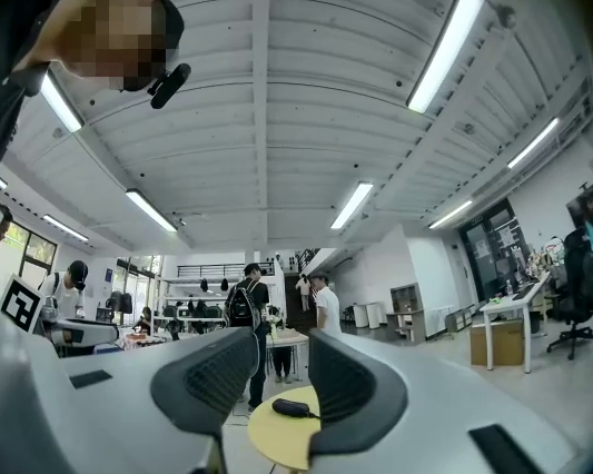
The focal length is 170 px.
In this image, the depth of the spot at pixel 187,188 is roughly 2.3 m.
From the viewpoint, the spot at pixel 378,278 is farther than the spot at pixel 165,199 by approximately 2.4 m.
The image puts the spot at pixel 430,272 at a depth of 3.6 m.
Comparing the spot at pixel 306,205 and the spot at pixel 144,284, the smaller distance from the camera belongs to the spot at pixel 306,205.
